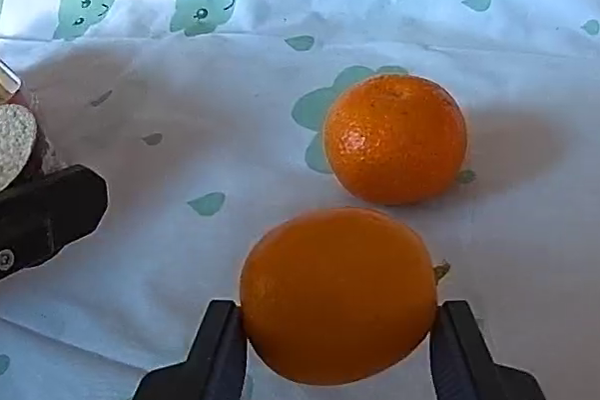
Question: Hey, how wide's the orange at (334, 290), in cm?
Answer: 3.6

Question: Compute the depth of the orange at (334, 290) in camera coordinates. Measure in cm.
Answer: 10.9

